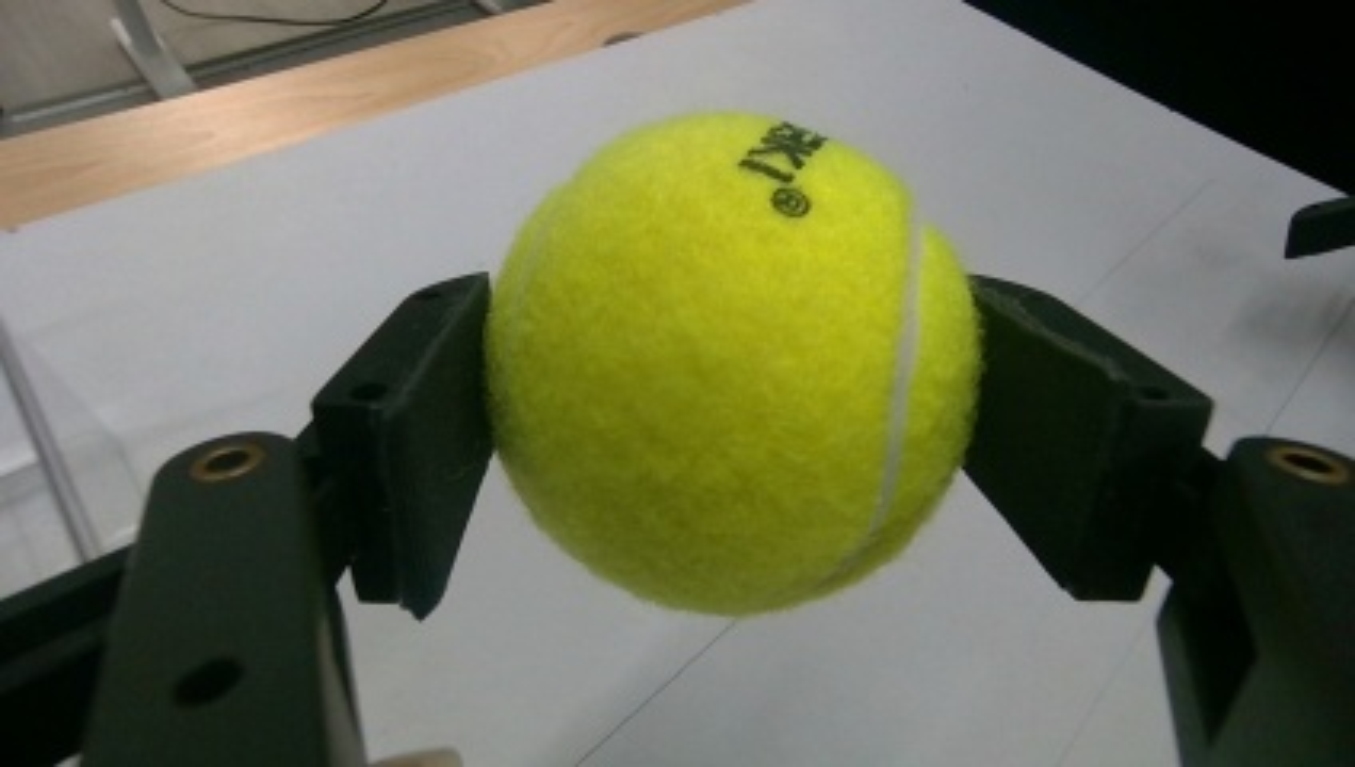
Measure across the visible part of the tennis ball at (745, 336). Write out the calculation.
True size ~ 5.2 cm
Edge pixels: (609, 576), (851, 151)
Size in pixels = sqrt((851 - 609)**2 + (576 - 151)**2) = 489 px
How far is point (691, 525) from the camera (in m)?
0.067
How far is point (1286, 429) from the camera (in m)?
0.300
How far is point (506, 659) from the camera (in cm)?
19.8
